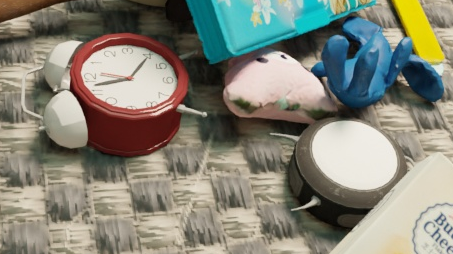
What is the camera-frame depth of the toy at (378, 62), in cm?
76.7
